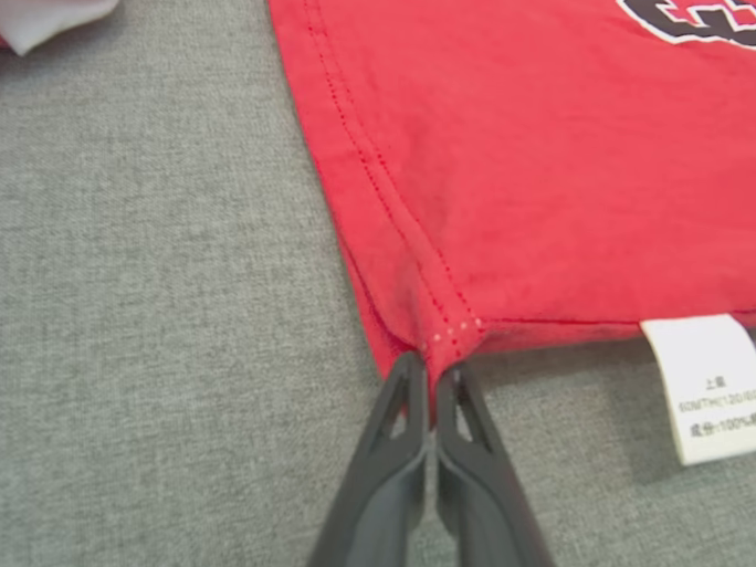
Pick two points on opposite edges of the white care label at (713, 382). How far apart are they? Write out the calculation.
Physical size ≈ 3.1 cm
Opposite edges: (695, 317), (734, 456)
Size in the image = √((734 - 695)² + (456 - 317)²) = 144 px
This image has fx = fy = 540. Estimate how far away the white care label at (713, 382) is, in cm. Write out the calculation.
Depth = focal length · physical size / size in the image = 540 · 3.1 / 144 = 11.6 cm
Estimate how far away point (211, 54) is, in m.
0.160
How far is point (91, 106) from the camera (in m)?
0.142
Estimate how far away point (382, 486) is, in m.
0.070
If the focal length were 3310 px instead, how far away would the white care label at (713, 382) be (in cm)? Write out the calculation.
Depth = focal length · physical size / size in the image = 3310 · 3.1 / 144 = 71.3 cm
